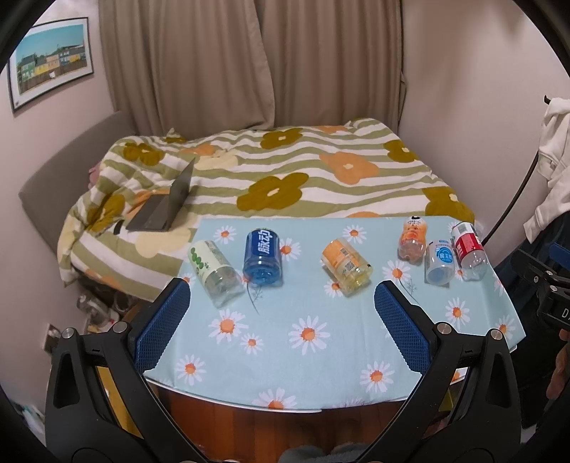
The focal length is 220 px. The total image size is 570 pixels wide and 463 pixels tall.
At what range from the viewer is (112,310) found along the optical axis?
0.872m

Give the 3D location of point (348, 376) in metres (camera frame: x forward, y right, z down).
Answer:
(0.251, 0.095, 0.234)

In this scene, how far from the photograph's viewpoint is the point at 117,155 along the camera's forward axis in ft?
2.949

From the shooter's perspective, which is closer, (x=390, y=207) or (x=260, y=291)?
(x=260, y=291)

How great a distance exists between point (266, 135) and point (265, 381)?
4.436 feet

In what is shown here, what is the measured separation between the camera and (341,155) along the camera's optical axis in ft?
3.608

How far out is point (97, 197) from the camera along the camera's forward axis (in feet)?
2.585

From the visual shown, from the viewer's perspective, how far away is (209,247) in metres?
0.383

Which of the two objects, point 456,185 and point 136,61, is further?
point 136,61

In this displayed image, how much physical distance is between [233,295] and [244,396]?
0.184m

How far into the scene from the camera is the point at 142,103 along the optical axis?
127.2 centimetres

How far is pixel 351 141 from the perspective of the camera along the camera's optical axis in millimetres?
1246

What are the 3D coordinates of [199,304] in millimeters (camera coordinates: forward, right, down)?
(357, -153, 158)

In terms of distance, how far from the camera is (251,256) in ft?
1.194

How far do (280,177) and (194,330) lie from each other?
2.510ft

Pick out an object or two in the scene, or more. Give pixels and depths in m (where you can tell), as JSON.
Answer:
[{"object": "orange cup", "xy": [412, 239], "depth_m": 0.367}, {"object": "green-label cup", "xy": [212, 267], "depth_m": 0.347}, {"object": "light-blue-label cup", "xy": [441, 262], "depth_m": 0.319}, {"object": "open laptop", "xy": [164, 203]}, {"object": "yellow-orange cup", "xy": [347, 267], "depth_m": 0.340}, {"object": "red-label cup", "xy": [469, 250], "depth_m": 0.332}]

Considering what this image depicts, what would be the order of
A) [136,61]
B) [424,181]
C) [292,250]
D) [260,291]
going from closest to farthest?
[260,291]
[292,250]
[424,181]
[136,61]

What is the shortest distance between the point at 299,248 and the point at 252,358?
9.38 inches
